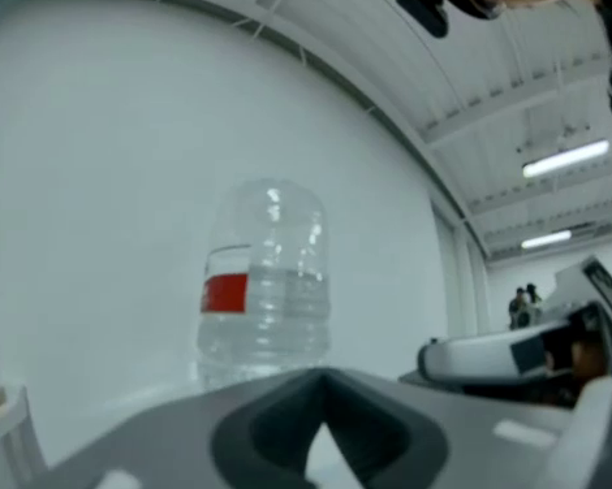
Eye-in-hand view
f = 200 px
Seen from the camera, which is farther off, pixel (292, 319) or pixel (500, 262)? Pixel (500, 262)
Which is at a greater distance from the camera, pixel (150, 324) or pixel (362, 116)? Pixel (362, 116)
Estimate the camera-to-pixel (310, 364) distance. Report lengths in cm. 26.8 centimetres
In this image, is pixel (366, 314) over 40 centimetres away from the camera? Yes
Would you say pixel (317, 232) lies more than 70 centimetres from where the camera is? No
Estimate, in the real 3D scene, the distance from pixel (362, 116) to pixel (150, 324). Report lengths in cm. 188.3 centimetres
